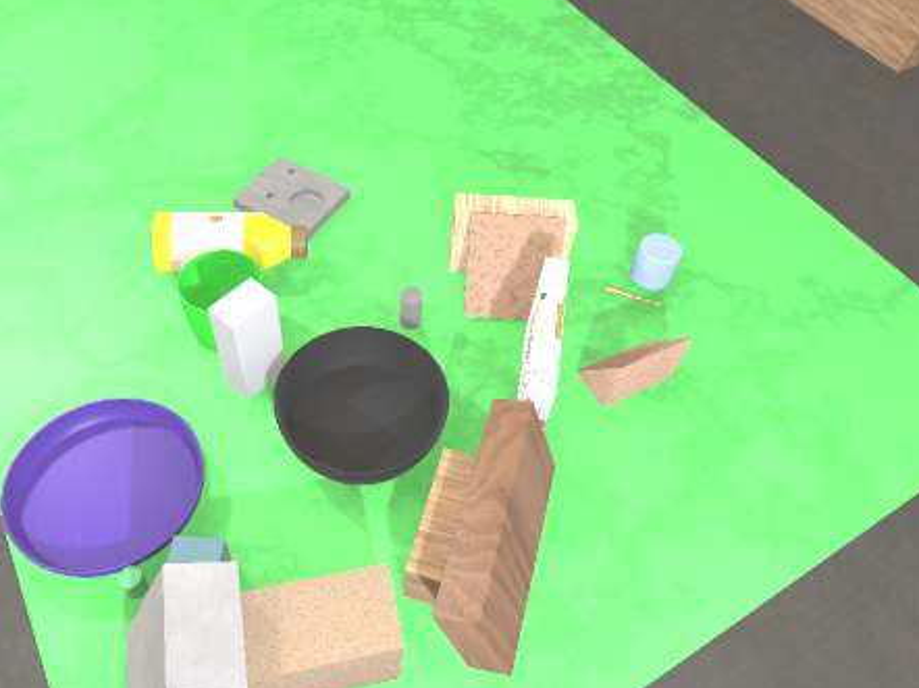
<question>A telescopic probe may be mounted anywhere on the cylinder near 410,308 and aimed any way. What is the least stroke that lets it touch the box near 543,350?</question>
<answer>9 centimeters</answer>
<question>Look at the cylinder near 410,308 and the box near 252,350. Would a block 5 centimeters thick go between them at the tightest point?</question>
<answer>yes</answer>
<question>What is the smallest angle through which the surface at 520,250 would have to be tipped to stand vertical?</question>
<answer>38 degrees</answer>
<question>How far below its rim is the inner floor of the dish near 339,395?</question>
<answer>4 centimeters</answer>
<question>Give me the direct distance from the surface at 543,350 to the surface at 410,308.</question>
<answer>14 centimeters</answer>
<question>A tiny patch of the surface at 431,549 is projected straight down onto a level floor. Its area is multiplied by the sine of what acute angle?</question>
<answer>90 degrees</answer>
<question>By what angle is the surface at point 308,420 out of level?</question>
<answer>0 degrees</answer>
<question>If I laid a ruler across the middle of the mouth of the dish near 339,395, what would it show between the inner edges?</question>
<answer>13 centimeters</answer>
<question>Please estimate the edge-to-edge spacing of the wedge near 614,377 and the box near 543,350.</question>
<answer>3 centimeters</answer>
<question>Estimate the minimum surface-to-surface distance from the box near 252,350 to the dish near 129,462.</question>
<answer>5 centimeters</answer>
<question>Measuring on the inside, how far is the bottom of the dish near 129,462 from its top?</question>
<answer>2 centimeters</answer>
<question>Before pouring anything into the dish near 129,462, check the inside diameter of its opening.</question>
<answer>13 centimeters</answer>
